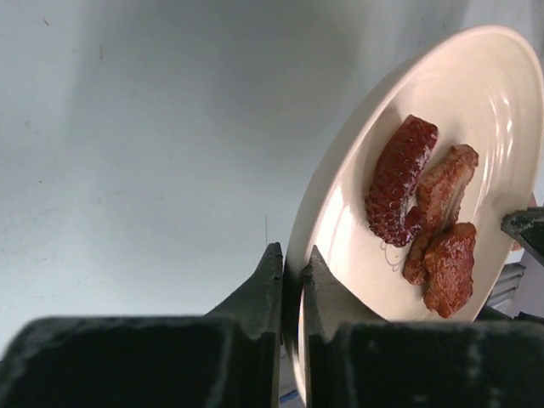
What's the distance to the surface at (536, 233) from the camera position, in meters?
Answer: 0.221 m.
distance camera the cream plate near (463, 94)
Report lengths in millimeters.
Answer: 168 mm.
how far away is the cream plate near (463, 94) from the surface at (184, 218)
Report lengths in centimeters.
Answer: 15.5 cm.
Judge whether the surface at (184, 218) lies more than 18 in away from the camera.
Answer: No.
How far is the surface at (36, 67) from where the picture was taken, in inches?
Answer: 5.6 in.
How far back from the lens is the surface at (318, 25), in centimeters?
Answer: 21.2 cm.
